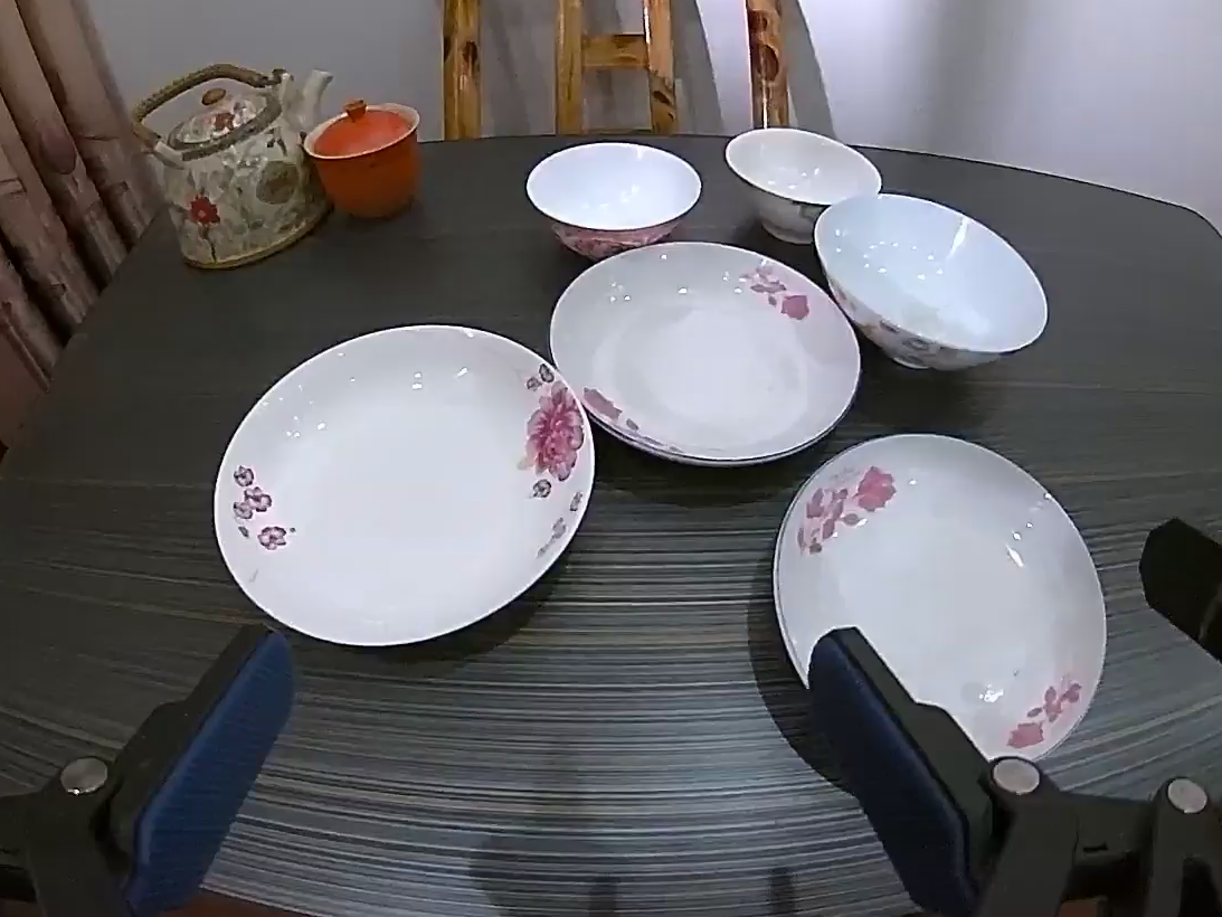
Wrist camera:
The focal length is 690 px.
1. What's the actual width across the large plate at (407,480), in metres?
0.182 m.
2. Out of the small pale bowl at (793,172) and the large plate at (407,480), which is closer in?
The large plate.
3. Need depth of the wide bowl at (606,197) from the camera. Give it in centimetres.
46.2 cm.
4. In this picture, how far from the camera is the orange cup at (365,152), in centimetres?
44.1 cm.
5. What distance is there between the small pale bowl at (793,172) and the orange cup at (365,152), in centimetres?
31.1 cm.
